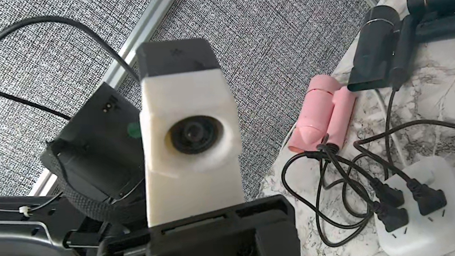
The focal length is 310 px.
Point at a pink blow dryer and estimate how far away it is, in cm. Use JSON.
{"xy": [328, 106], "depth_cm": 59.7}
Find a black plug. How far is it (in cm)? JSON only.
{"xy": [390, 196], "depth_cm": 35.2}
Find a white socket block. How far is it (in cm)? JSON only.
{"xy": [434, 235], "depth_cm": 30.7}
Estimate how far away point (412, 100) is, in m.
0.47
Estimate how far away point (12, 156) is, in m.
0.66
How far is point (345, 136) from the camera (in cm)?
56.5
